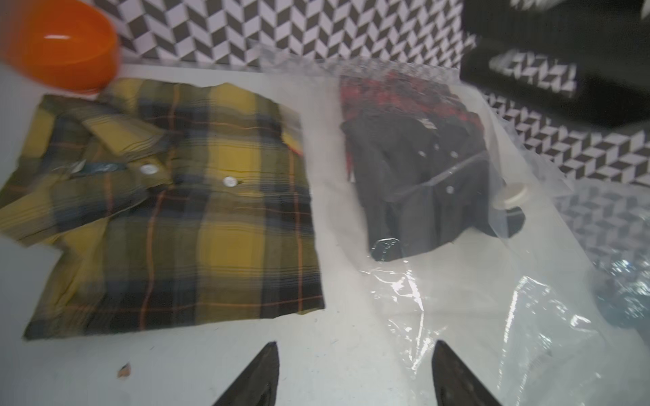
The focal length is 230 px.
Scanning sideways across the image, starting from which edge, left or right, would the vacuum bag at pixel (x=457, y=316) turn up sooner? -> right
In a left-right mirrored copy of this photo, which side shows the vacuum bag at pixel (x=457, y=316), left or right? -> left
